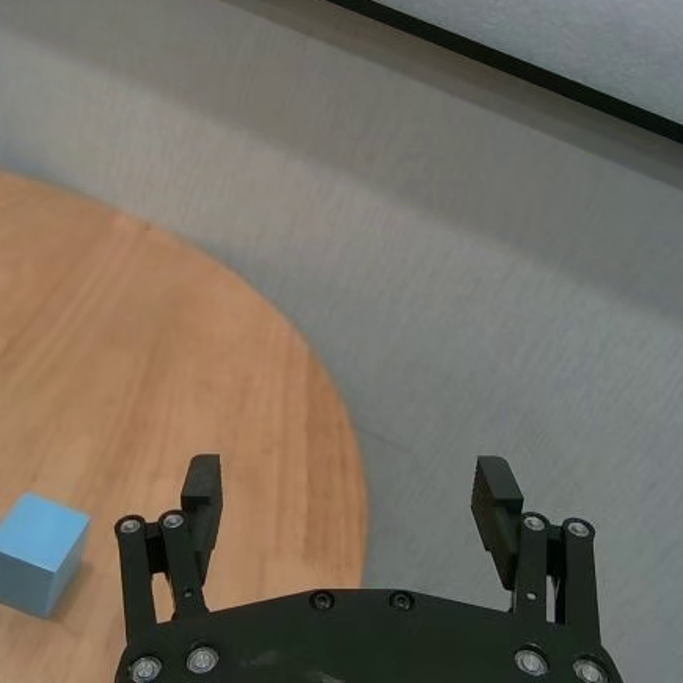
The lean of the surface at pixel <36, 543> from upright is 90 degrees.
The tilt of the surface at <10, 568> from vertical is 0 degrees.
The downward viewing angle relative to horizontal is 29 degrees.
